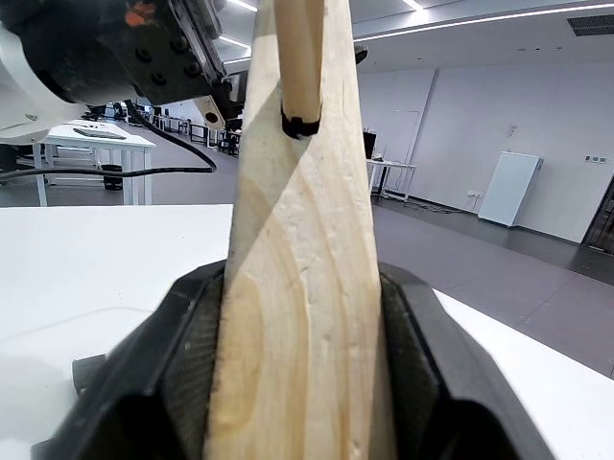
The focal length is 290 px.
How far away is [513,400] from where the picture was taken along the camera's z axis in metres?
0.051

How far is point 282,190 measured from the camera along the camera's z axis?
0.081 m

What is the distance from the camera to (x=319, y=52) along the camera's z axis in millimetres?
70

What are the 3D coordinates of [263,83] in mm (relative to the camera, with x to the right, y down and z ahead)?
(-13, -50, 90)

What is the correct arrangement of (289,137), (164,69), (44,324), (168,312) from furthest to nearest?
(44,324), (164,69), (289,137), (168,312)

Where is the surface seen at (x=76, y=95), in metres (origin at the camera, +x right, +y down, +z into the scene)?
(-0.123, -0.081, 0.156)

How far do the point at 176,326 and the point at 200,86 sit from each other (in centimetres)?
12.0

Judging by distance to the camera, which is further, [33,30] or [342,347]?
[33,30]

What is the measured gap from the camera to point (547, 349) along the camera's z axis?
0.425 metres

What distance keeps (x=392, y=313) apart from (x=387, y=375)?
1.4cm

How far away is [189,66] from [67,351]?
28.5cm

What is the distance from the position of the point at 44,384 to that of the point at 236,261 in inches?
10.74

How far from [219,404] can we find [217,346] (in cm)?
1.3

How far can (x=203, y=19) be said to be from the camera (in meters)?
0.135

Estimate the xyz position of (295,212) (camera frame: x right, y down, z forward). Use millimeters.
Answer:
(-3, -9, 80)

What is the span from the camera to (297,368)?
6.8cm

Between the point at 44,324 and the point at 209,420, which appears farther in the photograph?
the point at 44,324

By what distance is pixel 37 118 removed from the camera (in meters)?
0.162

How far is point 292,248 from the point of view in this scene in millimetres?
78

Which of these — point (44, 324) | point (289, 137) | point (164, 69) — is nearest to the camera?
point (289, 137)

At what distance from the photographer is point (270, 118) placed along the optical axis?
0.286 ft

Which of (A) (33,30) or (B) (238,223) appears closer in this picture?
(B) (238,223)

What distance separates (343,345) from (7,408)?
28.8 centimetres
